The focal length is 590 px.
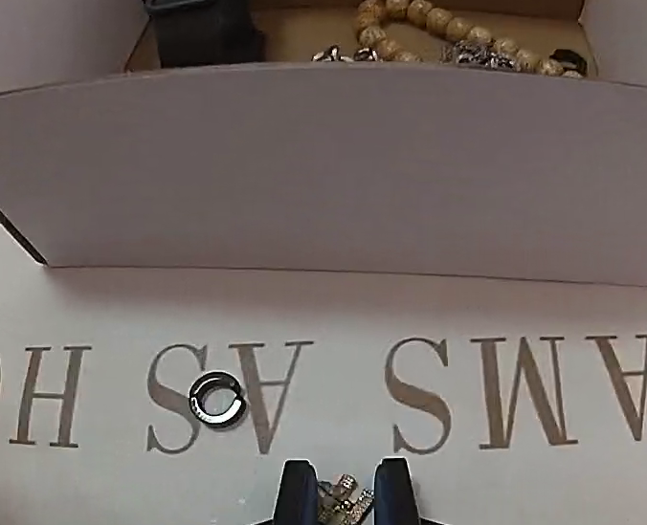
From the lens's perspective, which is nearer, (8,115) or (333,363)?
(8,115)

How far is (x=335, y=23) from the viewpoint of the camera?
0.673 ft

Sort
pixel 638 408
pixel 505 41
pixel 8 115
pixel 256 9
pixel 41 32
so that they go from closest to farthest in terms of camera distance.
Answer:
1. pixel 8 115
2. pixel 638 408
3. pixel 41 32
4. pixel 505 41
5. pixel 256 9

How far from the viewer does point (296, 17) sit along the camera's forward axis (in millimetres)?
209

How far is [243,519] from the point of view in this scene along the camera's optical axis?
12.4 centimetres

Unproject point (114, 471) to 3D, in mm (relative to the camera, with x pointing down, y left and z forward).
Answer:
(50, 52, 133)

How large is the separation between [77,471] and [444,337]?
99 millimetres

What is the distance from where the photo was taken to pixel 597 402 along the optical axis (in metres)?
0.13

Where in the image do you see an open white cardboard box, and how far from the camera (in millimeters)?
(348, 167), 117 millimeters

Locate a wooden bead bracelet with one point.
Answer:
[426, 19]

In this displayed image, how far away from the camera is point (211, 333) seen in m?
0.15

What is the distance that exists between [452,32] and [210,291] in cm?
12.1

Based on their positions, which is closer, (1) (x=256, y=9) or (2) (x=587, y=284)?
(2) (x=587, y=284)

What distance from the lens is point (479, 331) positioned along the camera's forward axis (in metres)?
0.14

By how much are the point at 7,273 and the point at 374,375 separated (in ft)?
0.39

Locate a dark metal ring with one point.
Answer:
(217,400)

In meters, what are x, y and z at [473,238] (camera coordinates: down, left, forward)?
(-0.006, -0.035, 0.135)

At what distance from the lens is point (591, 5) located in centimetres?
18.6

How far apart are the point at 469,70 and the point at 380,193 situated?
39mm

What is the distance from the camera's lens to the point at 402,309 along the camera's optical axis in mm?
148
